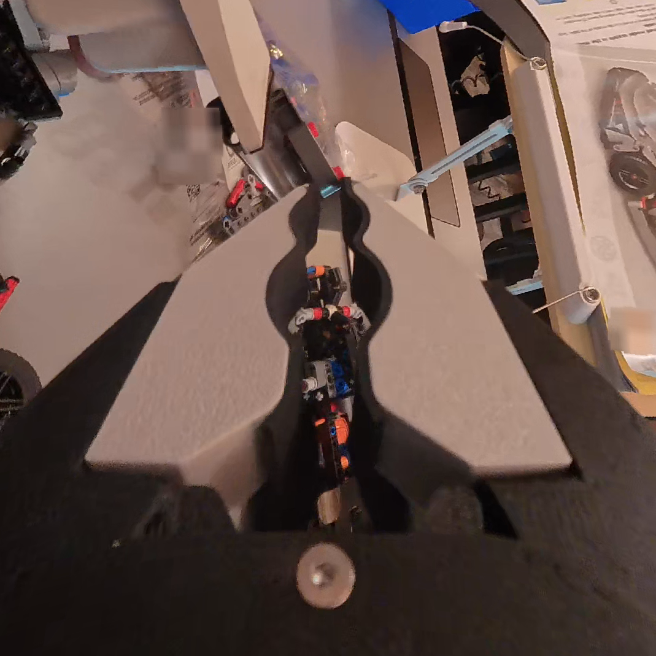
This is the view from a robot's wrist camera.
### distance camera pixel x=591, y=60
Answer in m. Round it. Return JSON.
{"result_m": 0.36}

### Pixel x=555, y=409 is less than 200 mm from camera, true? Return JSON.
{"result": true}

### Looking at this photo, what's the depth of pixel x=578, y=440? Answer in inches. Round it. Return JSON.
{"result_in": 3}

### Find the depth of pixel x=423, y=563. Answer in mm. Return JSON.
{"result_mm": 56}

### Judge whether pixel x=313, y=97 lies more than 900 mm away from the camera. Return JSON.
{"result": false}

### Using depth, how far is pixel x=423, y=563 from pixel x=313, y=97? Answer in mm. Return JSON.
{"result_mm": 389}

